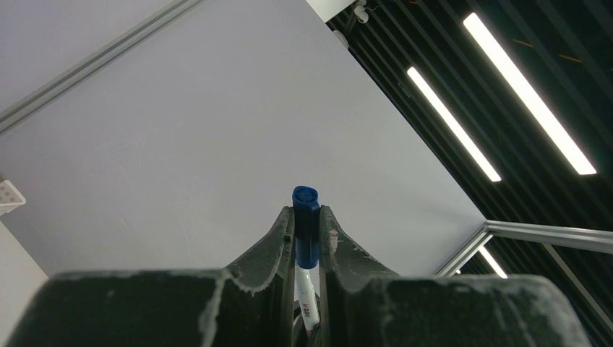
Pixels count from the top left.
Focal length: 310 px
Would the spot at (379,227) be more than 1 m from the camera in this shot? Write 1 for yes and 0 for no. 0
how far the spot at (371,246) from the spot at (371,22) 2.07 m
Assess if the spot at (371,246) is at a larger distance from the camera than the spot at (444,44). Write 1 for yes and 0 for no. 0
Is it the spot at (394,223) or the spot at (594,257) that's farther from the camera? The spot at (594,257)
Which of these is closer to the viewer: the spot at (371,22) or the spot at (577,64)? The spot at (577,64)
